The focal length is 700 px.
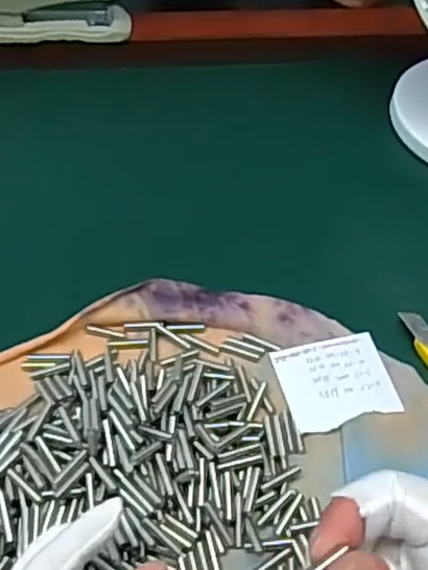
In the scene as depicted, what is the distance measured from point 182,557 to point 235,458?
0.172 feet

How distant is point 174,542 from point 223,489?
3.4 cm

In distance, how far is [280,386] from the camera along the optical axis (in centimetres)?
38.1

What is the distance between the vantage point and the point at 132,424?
34.9cm

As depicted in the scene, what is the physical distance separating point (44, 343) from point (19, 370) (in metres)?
0.020

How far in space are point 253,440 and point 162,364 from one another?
6.7 centimetres

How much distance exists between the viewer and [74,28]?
52.8cm

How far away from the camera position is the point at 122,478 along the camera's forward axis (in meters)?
0.335

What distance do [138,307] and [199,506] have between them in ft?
0.391

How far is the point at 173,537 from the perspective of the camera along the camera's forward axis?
324 millimetres

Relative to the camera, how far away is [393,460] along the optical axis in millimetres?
355

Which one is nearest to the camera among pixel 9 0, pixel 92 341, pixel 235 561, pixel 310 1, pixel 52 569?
pixel 52 569

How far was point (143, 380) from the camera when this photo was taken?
371 mm

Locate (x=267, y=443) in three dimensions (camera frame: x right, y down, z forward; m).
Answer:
(0.027, 0.081, 0.356)

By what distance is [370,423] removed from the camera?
0.369 metres

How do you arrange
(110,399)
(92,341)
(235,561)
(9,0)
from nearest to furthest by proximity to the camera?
1. (235,561)
2. (110,399)
3. (92,341)
4. (9,0)

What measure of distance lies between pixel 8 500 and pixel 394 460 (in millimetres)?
189

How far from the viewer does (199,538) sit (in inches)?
12.86

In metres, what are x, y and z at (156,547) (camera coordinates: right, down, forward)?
(-0.027, 0.121, 0.324)

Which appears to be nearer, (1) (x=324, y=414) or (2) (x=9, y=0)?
(1) (x=324, y=414)

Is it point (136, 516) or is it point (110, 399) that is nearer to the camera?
point (136, 516)

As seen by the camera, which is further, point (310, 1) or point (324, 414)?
point (310, 1)

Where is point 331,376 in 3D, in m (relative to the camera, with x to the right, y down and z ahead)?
(0.065, 0.050, 0.385)
